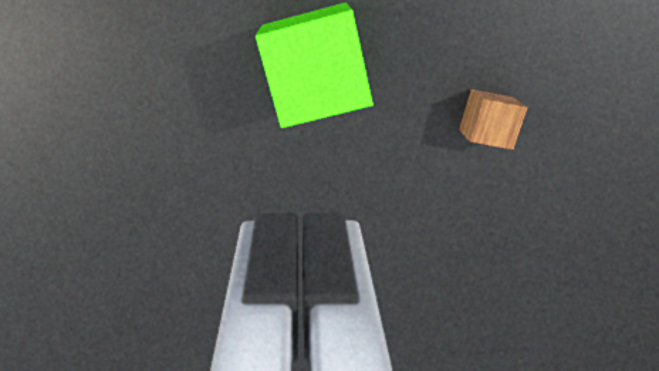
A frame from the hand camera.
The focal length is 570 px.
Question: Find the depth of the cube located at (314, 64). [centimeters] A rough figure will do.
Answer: About 28 centimeters.

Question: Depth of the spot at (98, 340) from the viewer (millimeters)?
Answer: 391 millimeters.

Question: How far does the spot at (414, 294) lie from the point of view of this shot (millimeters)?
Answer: About 386 millimeters.

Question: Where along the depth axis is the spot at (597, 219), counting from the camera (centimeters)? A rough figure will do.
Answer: The camera is 37 centimeters from the spot at (597, 219).

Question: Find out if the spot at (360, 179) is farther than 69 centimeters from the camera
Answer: no

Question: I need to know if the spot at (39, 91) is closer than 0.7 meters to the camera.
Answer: yes

